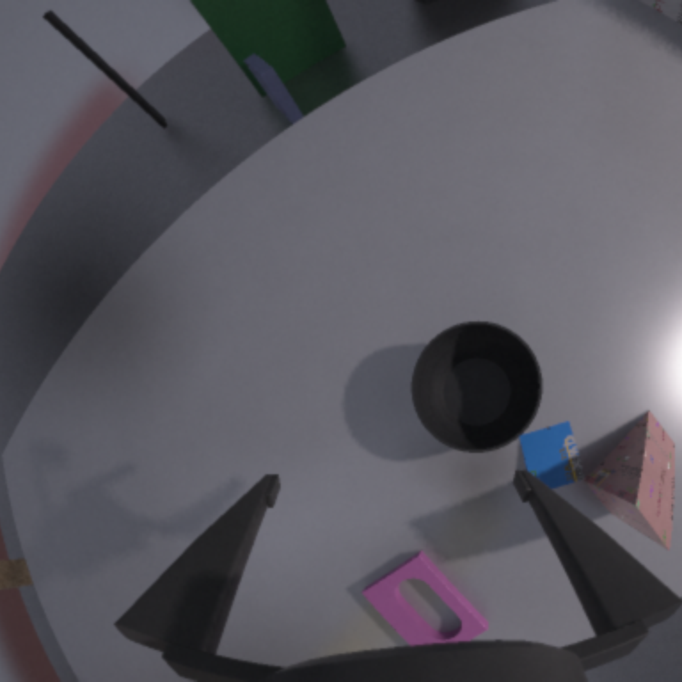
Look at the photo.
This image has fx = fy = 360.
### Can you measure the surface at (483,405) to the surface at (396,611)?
8.5 inches

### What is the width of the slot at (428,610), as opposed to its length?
1.4 inches

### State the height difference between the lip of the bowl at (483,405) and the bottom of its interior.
1.9 inches

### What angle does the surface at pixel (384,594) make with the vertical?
89°

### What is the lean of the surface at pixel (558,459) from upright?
76°

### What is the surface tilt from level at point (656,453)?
52°

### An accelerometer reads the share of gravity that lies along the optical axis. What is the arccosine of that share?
25°

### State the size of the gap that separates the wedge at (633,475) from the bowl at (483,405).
3.2 inches

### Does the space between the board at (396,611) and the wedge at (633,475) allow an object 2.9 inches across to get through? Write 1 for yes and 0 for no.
1

